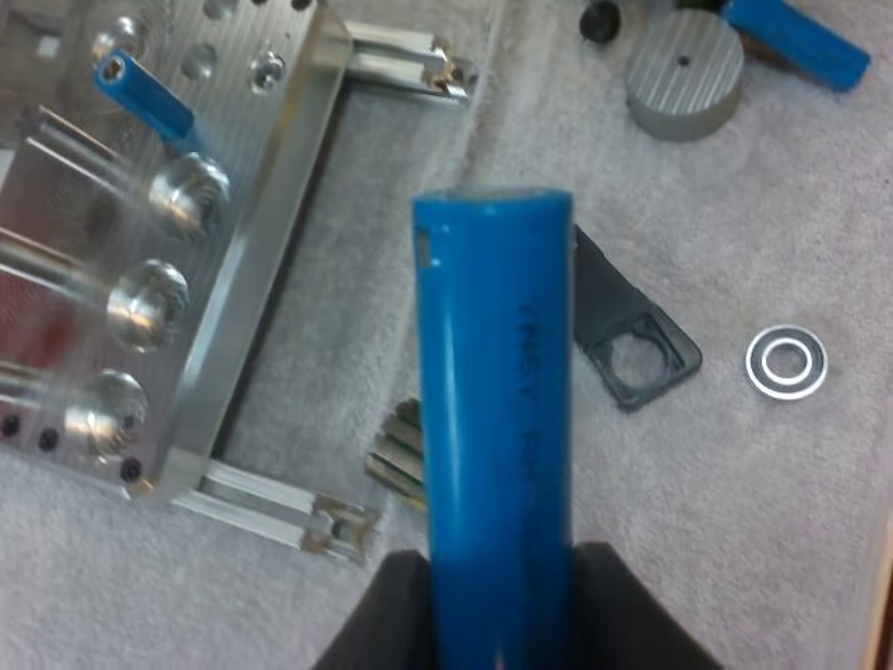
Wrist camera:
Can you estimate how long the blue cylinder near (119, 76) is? Measured along its longest side, the blue cylinder near (119, 76) is about 0.046 metres.
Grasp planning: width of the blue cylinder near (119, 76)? The span of the blue cylinder near (119, 76) from edge to edge is 0.017 metres.
